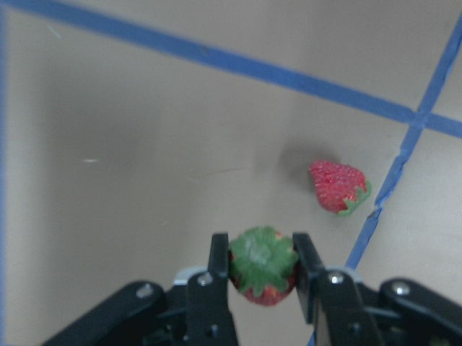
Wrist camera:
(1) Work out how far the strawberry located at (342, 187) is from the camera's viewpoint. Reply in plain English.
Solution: The strawberry located at (342, 187) is at a depth of 19.5cm.
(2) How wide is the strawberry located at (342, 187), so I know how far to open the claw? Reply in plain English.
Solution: Measured across, the strawberry located at (342, 187) comes to 3.4cm.
